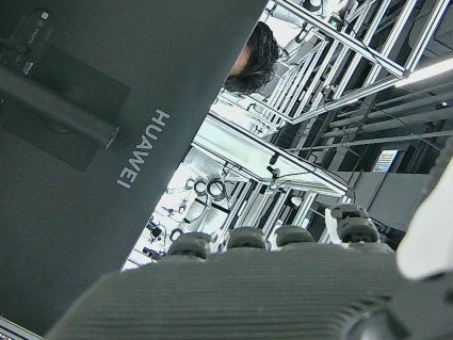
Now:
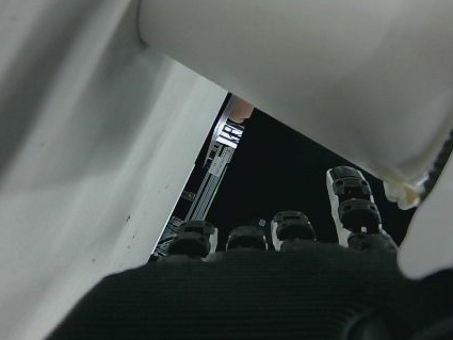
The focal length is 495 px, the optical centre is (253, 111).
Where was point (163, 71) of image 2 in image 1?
out of view
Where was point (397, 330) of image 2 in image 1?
on the gripper
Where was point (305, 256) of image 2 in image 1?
on the gripper
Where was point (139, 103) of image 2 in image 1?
out of view
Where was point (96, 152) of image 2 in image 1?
out of view
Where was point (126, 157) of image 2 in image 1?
out of view
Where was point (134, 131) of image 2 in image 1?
out of view
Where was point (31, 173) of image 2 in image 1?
out of view
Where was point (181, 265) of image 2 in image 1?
on the gripper
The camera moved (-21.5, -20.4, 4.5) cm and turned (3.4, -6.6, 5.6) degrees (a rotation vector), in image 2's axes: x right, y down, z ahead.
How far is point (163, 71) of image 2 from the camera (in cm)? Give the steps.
Match in image 1: out of view, so can't triangulate
Depth by eye ≈ 22.6 cm
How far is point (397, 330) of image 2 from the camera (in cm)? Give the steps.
Match in image 1: it moves with the camera, so can't triangulate
Depth by eye ≈ 7.9 cm
